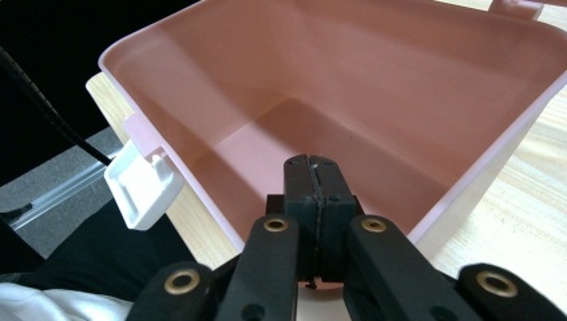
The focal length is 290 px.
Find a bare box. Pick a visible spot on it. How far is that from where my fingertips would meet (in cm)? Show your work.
Where the fingertips would meet: pixel (305, 177), depth ≈ 11.2 cm
Bare box: pixel (334, 86), depth ≈ 26.0 cm
Forward = object depth - fingertip depth = 26.0 - 11.2 = 14.8 cm
Right of the fingertips ≈ 3.8 cm
Down from the fingertips ≈ -7.3 cm
Total distance = √(forward² + right² + down²) = √(14.8² + 3.8² + (-7.3)²) = 16.9 cm
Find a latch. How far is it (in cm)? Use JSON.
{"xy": [143, 183], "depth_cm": 13.8}
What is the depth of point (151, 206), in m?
0.130
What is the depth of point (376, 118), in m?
0.242
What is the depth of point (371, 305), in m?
0.065
